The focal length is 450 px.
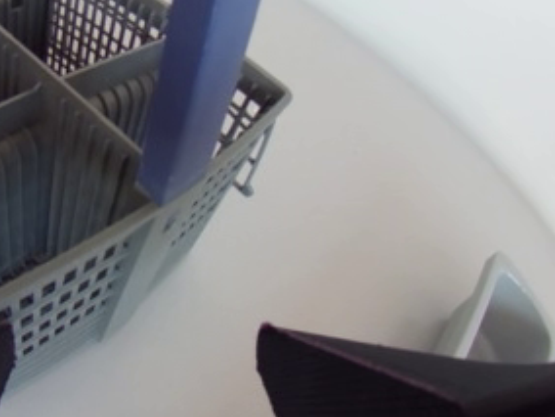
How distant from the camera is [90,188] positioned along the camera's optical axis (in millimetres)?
150

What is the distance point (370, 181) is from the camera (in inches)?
14.67

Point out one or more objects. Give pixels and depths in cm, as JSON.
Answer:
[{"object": "organizer", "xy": [493, 314], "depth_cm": 30.7}, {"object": "basket", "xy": [2, 165], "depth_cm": 13.4}]

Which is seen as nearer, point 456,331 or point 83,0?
point 83,0

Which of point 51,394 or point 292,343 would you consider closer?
point 292,343

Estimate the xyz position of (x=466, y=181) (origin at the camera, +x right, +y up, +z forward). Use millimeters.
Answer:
(213, 30, 463)

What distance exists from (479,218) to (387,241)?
6.35 inches

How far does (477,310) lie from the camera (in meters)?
0.254

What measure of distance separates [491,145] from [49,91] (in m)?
0.543

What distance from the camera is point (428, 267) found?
34.6 centimetres

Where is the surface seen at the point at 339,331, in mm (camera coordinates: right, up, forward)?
(41, -74, 267)

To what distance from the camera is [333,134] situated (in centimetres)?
39.0

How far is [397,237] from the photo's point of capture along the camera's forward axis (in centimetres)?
34.7

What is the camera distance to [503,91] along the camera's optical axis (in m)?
0.496

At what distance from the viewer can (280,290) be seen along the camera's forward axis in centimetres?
26.5

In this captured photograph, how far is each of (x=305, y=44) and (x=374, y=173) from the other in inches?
7.33

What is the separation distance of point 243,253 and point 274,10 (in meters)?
0.357

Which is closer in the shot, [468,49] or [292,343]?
[292,343]
